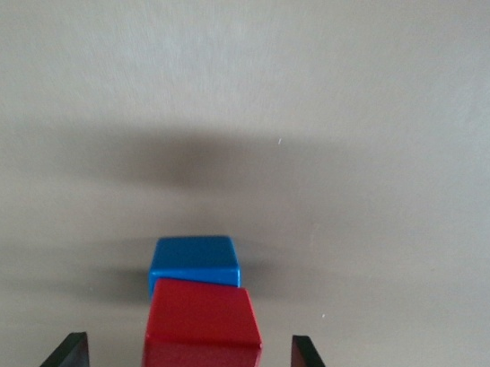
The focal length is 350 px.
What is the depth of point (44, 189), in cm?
21.4
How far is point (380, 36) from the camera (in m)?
0.200
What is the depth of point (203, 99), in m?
0.204
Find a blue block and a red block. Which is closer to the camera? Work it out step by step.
Blue block: at (206, 259), depth ~ 20.0 cm
Red block: at (202, 347), depth ~ 14.1 cm
Depths: 14.1 < 20.0
Closer to the camera: red block
